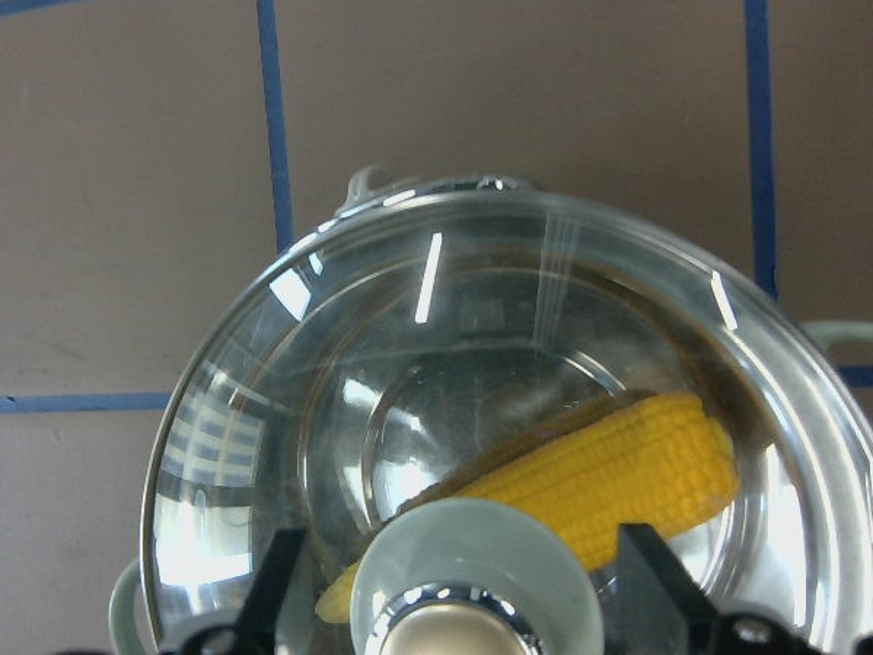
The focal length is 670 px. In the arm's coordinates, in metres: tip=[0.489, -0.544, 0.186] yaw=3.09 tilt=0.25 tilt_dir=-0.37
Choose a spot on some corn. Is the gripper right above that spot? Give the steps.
Corn: pixel (650, 464)
Where the gripper would land: (470, 533)
Gap right in the image ~ 0.052 m
Gap up in the image ~ 0.001 m
Image right, in the arm's axes = (cos(yaw), sin(yaw)) = (cos(3.09), sin(3.09)) = (-0.999, 0.052)
Image up, in the arm's axes = (-sin(yaw), cos(yaw)) = (-0.052, -0.999)
Move = gap right * image right + gap up * image up = 0.052 * (-0.999, 0.052) + 0.001 * (-0.052, -0.999) = (-0.052, 0.002) m
New position = tip + move = (0.489, -0.544) + (-0.052, 0.002) = (0.437, -0.542) m
Distance to move = sqrt((-0.052)**2 + 0.002**2) = 0.052 m
Lined up (within 0.02 m)? 0.052 >= 0.02, so no
